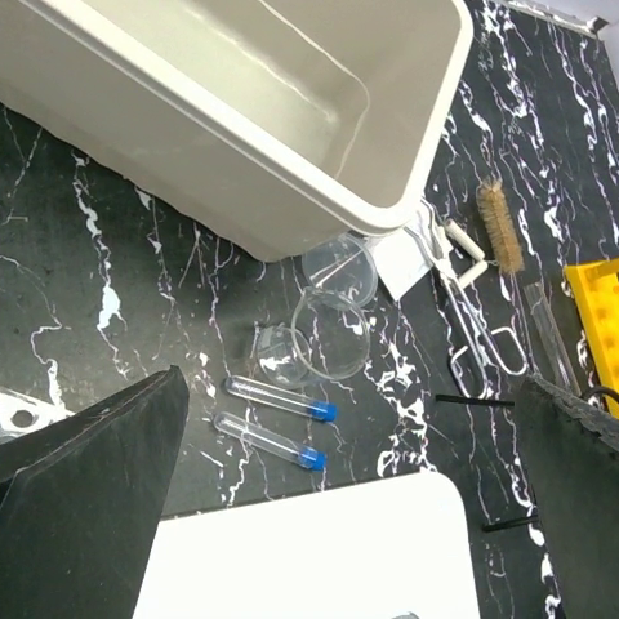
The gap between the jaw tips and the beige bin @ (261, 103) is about 36.0 centimetres.
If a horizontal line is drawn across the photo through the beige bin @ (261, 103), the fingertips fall below it.
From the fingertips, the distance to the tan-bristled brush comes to 44.4 centimetres.
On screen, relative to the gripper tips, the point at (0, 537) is lower.
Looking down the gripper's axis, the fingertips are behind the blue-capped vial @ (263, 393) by 12.3 centimetres.
